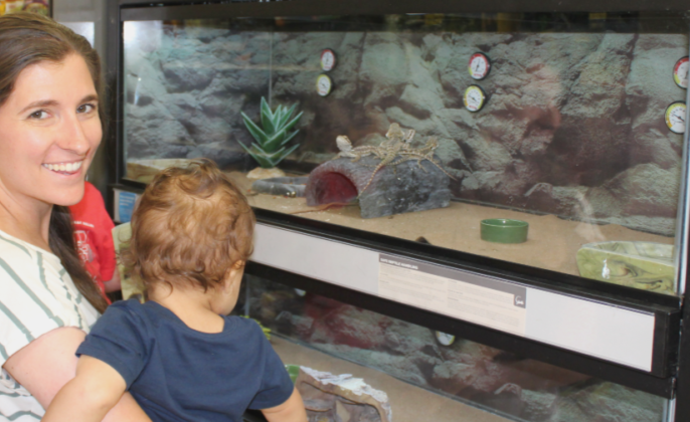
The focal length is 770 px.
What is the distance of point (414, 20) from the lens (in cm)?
143

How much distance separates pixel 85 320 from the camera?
1.13m

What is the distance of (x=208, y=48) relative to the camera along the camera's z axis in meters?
1.82

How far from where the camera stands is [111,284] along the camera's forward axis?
1.81m

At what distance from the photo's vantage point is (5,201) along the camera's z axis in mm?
1193

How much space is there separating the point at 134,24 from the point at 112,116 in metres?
0.23

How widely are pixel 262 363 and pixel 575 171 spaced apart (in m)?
0.60

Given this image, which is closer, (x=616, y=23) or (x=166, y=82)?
(x=616, y=23)

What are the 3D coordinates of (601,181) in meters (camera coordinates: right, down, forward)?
(0.40, -0.05, 1.23)

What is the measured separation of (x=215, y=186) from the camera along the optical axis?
1.21 m

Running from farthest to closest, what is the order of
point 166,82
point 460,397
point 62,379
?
point 166,82 → point 460,397 → point 62,379

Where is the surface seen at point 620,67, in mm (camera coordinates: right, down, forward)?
(415, -218, 1196)

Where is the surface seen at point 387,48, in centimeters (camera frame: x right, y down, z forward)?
(8, -33, 154)

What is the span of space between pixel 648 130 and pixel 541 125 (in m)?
0.19

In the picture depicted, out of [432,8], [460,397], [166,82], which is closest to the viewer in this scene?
[432,8]

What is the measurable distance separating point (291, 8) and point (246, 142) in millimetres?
537

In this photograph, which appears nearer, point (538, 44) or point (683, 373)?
point (683, 373)

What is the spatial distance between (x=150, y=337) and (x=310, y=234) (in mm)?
444

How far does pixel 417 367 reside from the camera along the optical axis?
168 cm

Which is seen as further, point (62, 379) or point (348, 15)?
point (348, 15)

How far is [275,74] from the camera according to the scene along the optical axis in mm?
1851

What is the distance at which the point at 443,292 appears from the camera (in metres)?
1.27

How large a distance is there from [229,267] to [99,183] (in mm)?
868
